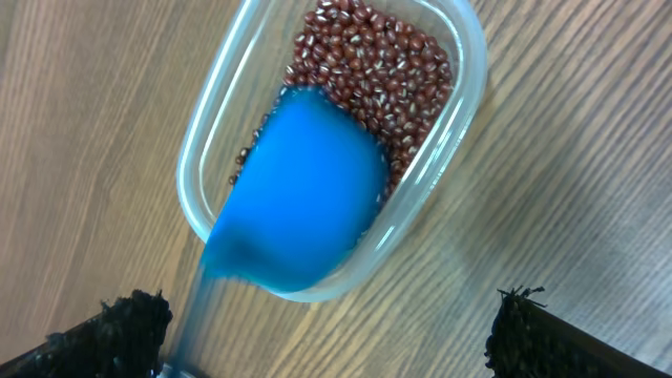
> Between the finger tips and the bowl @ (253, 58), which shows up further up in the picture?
the bowl @ (253, 58)
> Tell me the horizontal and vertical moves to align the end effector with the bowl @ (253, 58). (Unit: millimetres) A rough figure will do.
41 to the left, then 59 up
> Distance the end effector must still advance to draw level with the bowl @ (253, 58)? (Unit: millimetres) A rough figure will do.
113
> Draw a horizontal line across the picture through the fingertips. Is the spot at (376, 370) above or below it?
below
